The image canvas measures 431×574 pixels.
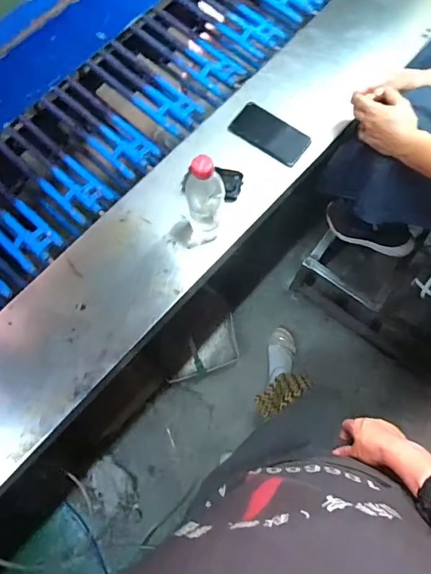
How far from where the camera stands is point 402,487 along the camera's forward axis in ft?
1.652

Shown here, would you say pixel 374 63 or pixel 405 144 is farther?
pixel 374 63

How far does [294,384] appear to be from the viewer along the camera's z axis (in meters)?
1.094

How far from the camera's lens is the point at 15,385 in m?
0.722

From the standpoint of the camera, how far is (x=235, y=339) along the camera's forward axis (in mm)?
1411

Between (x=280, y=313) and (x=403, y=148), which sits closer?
(x=403, y=148)

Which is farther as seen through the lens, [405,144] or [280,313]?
[280,313]

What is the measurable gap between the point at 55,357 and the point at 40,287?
134 mm

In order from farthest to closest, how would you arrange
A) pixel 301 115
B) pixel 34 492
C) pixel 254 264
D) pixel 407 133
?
pixel 254 264
pixel 34 492
pixel 301 115
pixel 407 133

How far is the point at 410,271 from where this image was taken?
4.039ft

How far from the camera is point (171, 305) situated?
76.1cm

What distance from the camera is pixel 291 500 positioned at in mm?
378

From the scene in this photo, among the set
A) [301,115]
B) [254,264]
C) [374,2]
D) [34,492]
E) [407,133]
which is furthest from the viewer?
[254,264]

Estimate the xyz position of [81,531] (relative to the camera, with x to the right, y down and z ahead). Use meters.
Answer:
(-0.403, 0.736, 1.261)

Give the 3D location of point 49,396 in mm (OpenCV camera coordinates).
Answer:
(-282, 185, 712)

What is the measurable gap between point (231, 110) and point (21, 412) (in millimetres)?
701

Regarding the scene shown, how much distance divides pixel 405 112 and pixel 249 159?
0.293 m

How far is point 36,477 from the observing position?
1.149 m

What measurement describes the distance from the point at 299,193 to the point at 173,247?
711 mm

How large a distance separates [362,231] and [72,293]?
0.838m

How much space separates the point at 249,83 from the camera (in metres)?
0.904

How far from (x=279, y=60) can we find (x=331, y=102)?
0.174 m

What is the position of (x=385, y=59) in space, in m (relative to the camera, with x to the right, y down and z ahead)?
(0.373, -0.501, 0.922)
